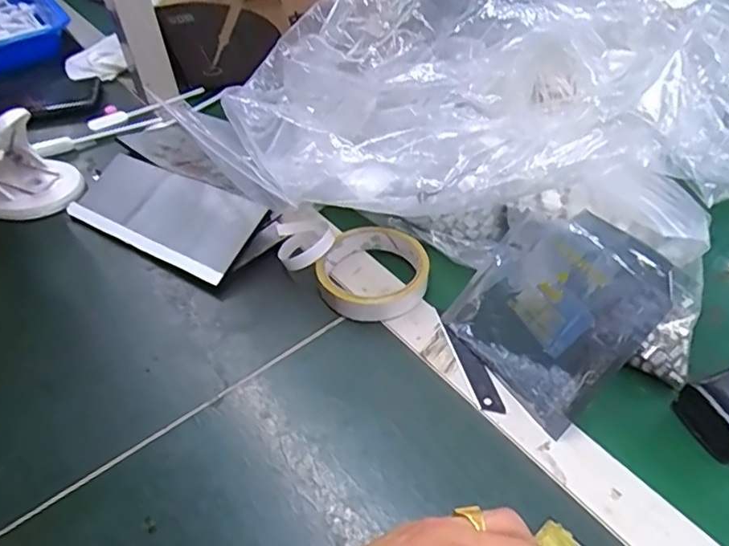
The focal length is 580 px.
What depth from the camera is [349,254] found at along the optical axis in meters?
0.52

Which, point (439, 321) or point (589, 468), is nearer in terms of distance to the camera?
point (589, 468)

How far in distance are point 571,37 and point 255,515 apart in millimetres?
384

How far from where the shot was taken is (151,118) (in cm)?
66.9

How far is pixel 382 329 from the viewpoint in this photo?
0.46 m

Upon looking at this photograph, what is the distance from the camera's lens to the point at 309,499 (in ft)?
1.19

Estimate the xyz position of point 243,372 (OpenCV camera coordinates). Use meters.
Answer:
(-0.089, 0.074, 0.433)

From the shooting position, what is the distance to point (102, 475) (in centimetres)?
38.2

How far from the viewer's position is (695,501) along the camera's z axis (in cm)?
35.1

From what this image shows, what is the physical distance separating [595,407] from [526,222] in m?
0.14

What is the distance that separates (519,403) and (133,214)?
0.39m

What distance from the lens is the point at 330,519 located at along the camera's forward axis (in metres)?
0.35

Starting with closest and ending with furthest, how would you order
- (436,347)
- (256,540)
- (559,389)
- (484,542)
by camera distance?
(484,542) < (256,540) < (559,389) < (436,347)

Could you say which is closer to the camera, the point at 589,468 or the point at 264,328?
the point at 589,468

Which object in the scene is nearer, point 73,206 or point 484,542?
point 484,542

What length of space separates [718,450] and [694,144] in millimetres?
193

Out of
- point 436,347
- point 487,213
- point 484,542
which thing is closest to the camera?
point 484,542

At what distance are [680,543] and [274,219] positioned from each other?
1.265 ft

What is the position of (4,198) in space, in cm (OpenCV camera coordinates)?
(-33.7, -7.0, 54.9)

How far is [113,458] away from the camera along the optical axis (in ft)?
1.27

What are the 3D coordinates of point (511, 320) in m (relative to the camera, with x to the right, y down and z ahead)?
(0.107, 0.035, 0.422)

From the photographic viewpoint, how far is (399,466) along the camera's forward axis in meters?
0.38

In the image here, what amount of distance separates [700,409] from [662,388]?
0.121 feet
